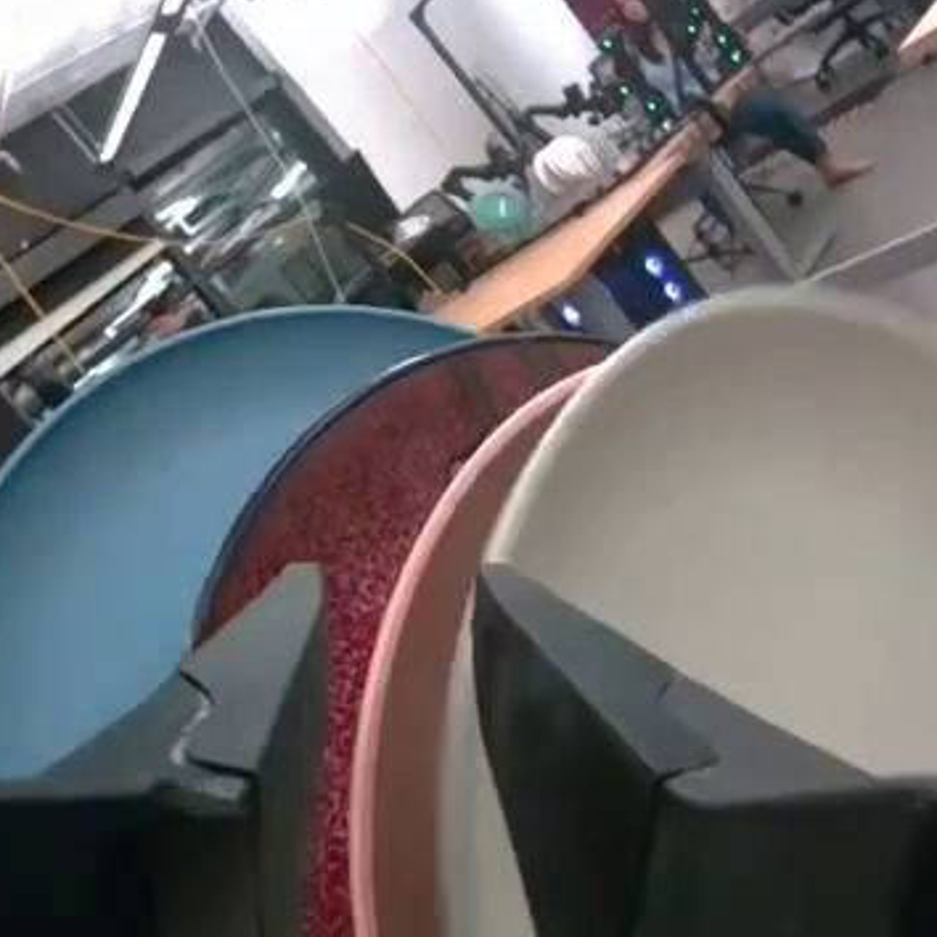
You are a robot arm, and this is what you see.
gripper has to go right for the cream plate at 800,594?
Yes.
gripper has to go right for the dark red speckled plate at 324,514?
No.
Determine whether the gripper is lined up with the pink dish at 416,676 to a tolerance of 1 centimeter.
No.
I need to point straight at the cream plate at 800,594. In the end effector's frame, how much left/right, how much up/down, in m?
right: 0.076, then down: 0.027
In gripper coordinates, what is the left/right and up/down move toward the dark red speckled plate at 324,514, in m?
left: 0.015, then down: 0.022
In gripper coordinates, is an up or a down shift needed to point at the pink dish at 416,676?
down
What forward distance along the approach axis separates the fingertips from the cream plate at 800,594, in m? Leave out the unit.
0.049
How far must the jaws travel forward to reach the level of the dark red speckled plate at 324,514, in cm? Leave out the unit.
7.4
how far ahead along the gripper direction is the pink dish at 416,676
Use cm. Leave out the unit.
1.4
